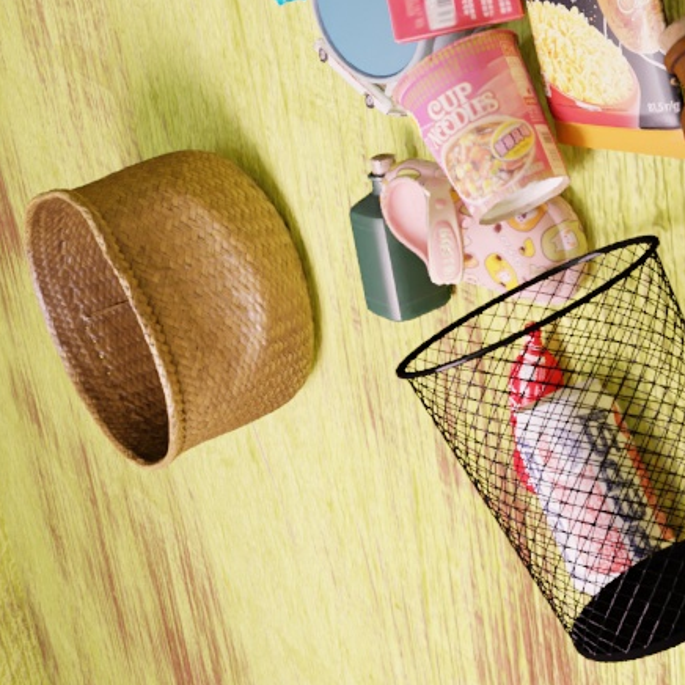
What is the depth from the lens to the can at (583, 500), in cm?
102.4
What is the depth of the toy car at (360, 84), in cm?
116.1
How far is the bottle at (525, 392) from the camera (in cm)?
109.1
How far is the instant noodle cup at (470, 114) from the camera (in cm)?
98.1
